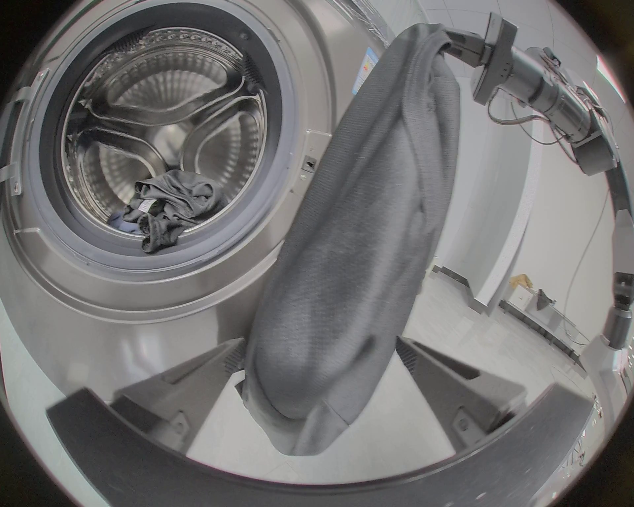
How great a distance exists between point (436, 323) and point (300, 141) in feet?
3.61

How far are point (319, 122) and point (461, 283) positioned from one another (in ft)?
8.60

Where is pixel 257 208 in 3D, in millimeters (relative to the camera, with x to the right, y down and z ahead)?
(-78, -58, 215)

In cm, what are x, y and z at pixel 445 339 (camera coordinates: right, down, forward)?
(67.8, 45.6, 70.7)

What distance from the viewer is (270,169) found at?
20.5 centimetres

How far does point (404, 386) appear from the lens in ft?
1.38

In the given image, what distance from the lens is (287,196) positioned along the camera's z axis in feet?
0.78

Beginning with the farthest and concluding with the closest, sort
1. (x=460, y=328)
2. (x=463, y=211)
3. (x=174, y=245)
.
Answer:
(x=463, y=211) > (x=460, y=328) > (x=174, y=245)

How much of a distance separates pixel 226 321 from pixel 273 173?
0.24 meters

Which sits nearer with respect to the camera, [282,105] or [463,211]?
[282,105]

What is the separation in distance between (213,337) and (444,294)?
1.73m

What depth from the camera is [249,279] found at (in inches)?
9.93

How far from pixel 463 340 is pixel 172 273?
4.101 ft

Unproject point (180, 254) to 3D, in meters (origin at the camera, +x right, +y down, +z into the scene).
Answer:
(-0.167, 0.003, 0.177)

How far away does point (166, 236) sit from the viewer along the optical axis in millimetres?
185

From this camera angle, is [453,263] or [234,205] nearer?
[234,205]

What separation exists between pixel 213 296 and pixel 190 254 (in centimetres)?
7.3

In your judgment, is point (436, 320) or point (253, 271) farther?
point (436, 320)

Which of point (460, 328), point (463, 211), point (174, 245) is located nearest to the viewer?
point (174, 245)

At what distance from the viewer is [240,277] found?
0.24 metres

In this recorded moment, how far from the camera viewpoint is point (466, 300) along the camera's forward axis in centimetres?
132.3

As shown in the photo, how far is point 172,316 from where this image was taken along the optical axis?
7.23 inches

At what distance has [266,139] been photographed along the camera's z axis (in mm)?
209
